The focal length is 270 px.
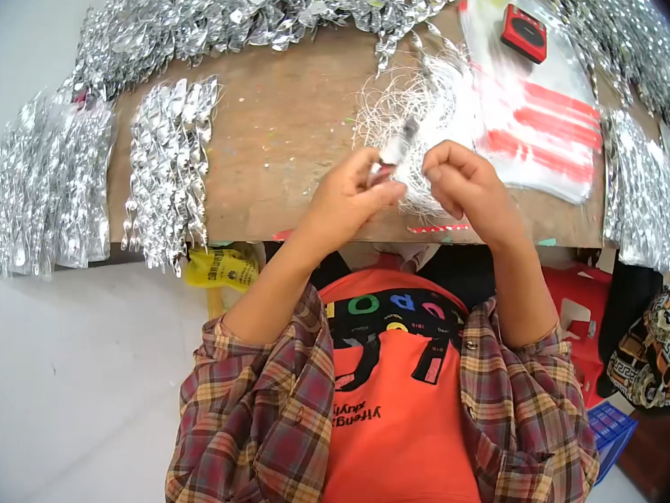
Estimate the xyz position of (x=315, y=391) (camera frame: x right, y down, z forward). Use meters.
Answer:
(-0.014, 0.110, 0.191)

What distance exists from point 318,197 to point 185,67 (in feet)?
1.410

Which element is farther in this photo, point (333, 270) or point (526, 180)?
point (333, 270)

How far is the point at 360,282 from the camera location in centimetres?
40.6

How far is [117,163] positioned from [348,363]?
55.9 cm

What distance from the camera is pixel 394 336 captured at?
0.282 metres

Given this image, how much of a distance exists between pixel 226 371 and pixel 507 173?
1.450ft

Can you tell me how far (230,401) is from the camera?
20.1cm

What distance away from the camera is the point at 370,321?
1.077 feet

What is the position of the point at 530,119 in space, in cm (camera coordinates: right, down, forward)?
(31.8, -21.1, 31.1)

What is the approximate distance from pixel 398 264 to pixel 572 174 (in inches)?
30.51

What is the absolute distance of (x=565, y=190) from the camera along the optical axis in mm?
312

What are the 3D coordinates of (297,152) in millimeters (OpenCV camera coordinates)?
(-52, -140, 362)

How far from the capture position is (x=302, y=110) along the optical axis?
36.1cm

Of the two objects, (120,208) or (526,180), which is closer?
(526,180)

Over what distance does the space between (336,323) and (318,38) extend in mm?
455

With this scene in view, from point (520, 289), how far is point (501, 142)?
0.711 ft

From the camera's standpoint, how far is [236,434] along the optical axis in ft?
0.564

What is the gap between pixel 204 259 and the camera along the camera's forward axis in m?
0.899

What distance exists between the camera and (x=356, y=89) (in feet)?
1.154
